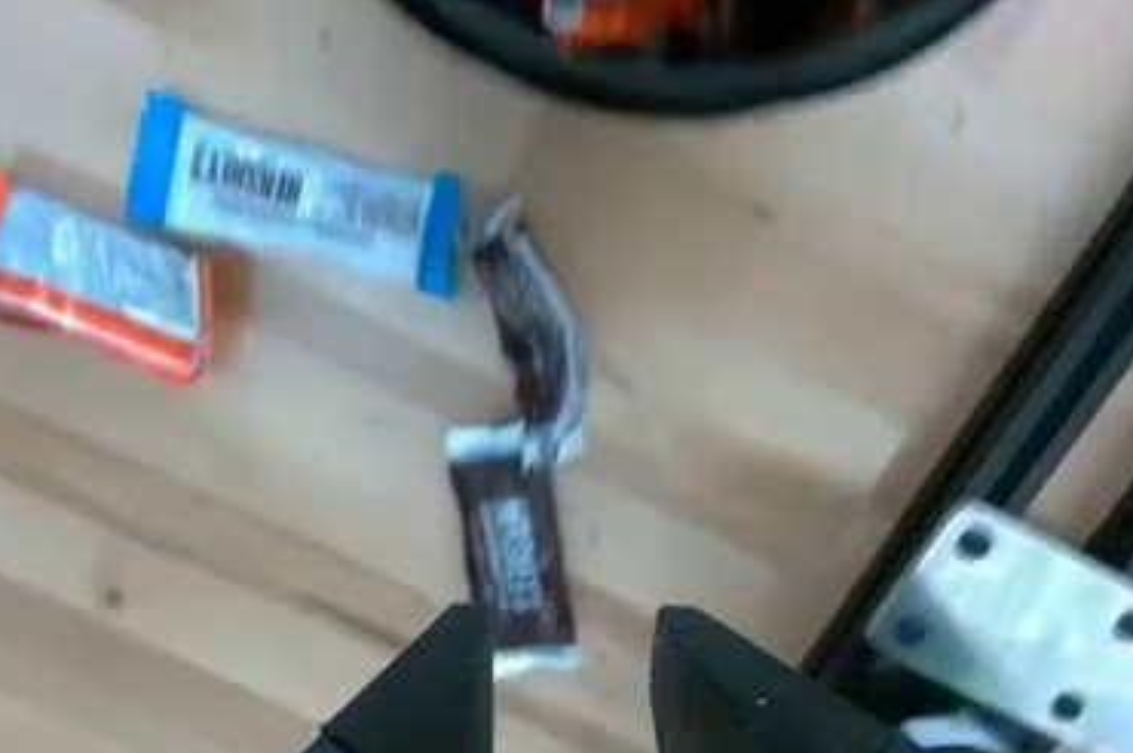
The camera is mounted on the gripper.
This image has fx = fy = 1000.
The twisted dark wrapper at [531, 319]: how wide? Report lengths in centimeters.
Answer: ~2.3 centimeters
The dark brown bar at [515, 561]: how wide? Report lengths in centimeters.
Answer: ~2.9 centimeters
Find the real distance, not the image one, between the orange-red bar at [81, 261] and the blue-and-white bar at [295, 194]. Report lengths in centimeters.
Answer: ~6.4 centimeters
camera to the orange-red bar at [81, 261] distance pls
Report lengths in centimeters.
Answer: ~27.6 centimeters
